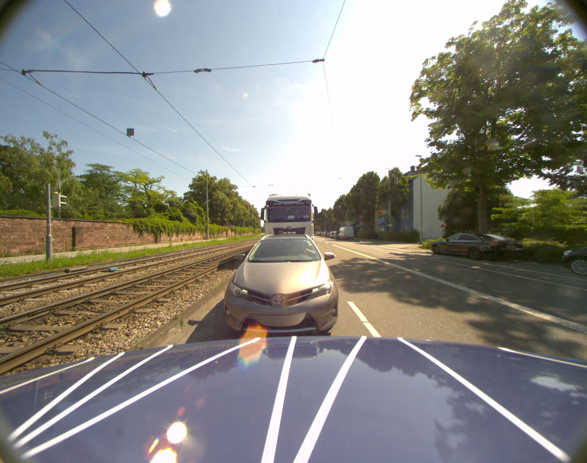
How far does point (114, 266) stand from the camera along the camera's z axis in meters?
9.75

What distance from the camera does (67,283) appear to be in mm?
7028

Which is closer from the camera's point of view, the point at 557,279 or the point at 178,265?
the point at 557,279

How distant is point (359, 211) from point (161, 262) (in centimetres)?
3597

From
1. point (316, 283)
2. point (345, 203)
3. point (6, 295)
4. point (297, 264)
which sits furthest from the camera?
point (345, 203)

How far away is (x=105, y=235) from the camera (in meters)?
15.7

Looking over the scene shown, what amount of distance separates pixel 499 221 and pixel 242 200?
6824 centimetres

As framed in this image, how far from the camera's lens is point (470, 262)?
11.0 m

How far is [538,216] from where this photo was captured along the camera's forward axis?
13777 mm

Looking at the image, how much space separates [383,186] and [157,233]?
102 feet

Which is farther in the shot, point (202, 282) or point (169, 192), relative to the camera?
point (169, 192)

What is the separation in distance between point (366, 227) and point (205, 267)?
41847mm

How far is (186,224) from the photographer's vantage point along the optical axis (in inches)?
1082

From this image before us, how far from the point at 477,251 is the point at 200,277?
44.5 ft

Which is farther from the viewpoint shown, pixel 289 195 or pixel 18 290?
pixel 289 195

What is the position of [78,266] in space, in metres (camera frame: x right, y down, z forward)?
(-8.87, 1.32, 8.44)

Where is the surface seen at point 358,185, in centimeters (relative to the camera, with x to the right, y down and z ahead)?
(1291, -973, 4142)

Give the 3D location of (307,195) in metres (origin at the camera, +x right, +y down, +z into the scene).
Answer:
(0.75, -2.31, 12.41)

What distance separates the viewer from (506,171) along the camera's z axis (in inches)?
543

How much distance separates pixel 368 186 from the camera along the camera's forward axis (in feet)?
129

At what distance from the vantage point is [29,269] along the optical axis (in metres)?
7.00

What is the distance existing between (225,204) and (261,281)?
4865cm

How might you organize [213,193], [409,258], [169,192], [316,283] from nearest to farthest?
[316,283]
[409,258]
[169,192]
[213,193]
